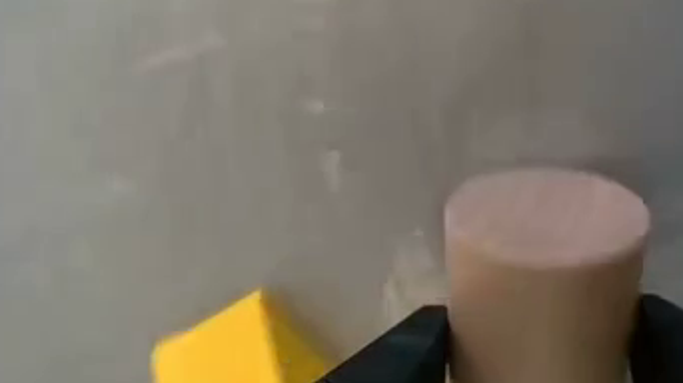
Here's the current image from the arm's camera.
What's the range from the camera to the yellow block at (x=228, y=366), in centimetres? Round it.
13 centimetres

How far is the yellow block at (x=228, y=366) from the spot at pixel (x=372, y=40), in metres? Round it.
0.07 metres

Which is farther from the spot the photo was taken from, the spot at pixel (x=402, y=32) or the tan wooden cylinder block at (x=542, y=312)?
the spot at pixel (x=402, y=32)

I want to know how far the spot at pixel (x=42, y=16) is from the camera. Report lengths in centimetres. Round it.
12 centimetres

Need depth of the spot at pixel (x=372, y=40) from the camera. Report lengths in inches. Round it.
4 inches

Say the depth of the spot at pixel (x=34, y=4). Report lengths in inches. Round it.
5 inches

